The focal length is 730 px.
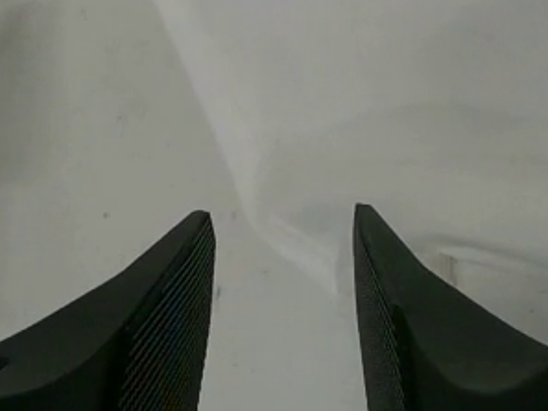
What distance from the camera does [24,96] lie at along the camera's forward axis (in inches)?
16.41

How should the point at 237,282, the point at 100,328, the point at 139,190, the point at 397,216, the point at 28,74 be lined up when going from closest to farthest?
the point at 100,328 → the point at 397,216 → the point at 237,282 → the point at 139,190 → the point at 28,74

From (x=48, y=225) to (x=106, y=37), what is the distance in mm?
110

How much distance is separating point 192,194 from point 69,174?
10.1 centimetres

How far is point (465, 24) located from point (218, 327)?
6.32 inches

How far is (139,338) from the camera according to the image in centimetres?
9.1

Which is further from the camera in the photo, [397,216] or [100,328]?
[397,216]

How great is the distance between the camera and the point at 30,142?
41.3cm

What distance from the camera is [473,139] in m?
0.222

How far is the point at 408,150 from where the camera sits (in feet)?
0.785

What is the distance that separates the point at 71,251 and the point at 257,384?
14.3 cm

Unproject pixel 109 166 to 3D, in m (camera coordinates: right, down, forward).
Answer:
(-0.080, -0.020, 0.360)

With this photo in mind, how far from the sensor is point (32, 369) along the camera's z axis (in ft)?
0.248

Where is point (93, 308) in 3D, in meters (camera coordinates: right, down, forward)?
(-0.024, 0.013, 0.098)

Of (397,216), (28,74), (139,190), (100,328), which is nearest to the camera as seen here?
(100,328)

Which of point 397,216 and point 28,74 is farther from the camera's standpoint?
point 28,74

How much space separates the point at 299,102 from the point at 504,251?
0.314 ft

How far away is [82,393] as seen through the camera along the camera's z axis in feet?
0.232

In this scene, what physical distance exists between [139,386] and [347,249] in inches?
6.81

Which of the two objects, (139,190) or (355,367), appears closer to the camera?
(355,367)

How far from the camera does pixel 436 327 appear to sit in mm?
86

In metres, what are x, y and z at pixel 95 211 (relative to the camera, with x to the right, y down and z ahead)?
(-0.089, 0.002, 0.370)

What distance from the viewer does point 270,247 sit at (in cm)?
28.6
